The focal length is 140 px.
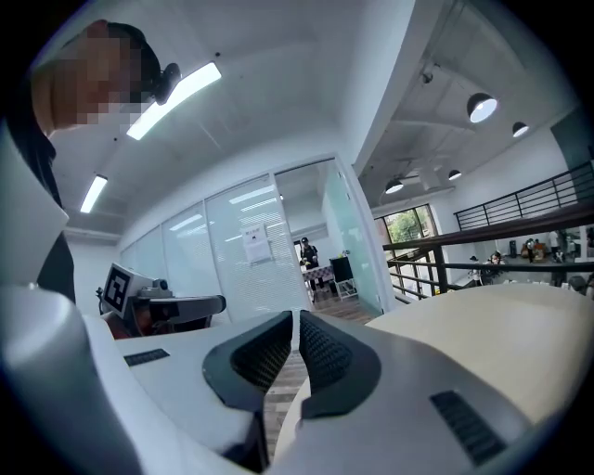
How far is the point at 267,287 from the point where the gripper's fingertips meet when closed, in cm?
164.5

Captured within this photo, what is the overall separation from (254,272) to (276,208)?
32.62 inches

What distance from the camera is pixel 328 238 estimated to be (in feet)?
13.708

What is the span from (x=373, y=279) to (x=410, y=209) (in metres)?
4.979

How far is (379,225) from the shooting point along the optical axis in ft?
15.808

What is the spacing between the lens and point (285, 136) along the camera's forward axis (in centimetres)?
174.8

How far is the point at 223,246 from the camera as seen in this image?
67.00 inches

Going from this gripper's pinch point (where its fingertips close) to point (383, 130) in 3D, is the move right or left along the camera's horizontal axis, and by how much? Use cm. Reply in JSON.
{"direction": "right", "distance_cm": 86.2}

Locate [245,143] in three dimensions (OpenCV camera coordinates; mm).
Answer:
(-795, -1445, 1786)

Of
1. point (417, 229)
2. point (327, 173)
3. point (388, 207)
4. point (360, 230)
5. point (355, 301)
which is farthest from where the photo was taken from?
point (417, 229)

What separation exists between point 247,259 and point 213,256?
19.55 inches

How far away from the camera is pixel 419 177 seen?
10.404 ft

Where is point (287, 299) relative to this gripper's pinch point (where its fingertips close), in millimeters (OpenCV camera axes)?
(-129, 658, 1491)

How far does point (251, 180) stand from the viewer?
1737 mm

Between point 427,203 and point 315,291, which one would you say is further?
point 427,203

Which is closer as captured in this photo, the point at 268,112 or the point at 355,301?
the point at 268,112

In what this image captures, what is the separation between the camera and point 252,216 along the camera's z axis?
5.593 ft

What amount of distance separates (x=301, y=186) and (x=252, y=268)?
10.309 ft

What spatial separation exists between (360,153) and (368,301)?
6.846ft

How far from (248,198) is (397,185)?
11.217ft

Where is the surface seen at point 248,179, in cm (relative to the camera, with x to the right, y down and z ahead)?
(-67.0, -80.3, 172.6)

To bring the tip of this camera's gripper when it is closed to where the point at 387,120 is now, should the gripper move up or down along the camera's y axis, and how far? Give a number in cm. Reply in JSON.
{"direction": "up", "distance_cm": 116.6}

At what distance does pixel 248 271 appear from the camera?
1.654 m

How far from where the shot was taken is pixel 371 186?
3.784 meters

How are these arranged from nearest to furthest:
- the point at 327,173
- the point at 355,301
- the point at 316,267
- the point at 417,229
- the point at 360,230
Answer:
the point at 360,230
the point at 327,173
the point at 355,301
the point at 316,267
the point at 417,229

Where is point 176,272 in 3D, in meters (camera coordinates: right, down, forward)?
(-1.869, 0.500, 1.728)

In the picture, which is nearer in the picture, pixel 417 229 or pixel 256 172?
pixel 256 172
